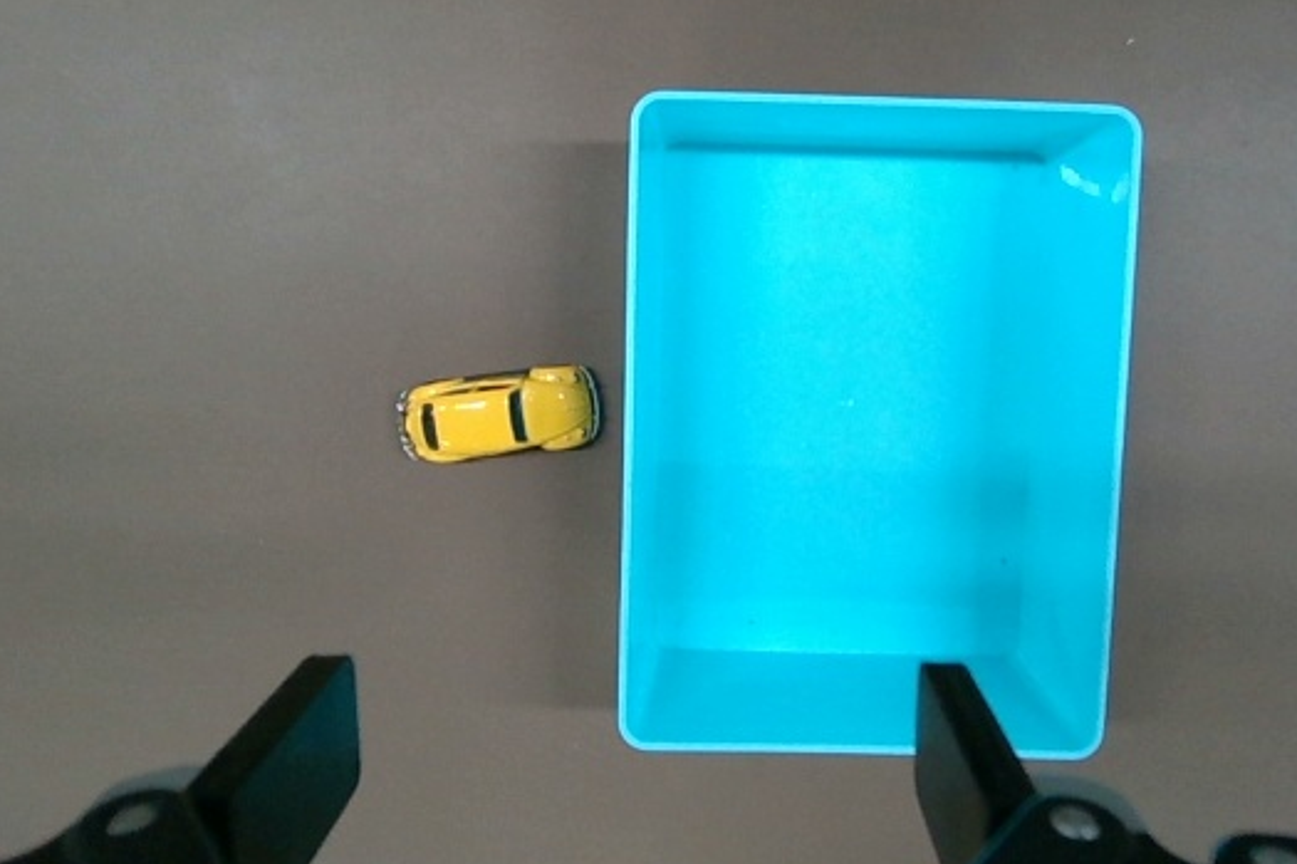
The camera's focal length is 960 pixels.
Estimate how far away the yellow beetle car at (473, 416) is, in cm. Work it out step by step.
Real span ≈ 11.2 cm
Edge pixels: (400, 425), (597, 403)
Span in the image = √((597 − 400)² + (425 − 403)²) = 198 px
Distance = focal length × real span / span in the image = 960 × 11.2 / 198 = 54.3 cm
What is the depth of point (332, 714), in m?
0.14
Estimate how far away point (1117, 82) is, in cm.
54.7
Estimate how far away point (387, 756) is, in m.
0.57
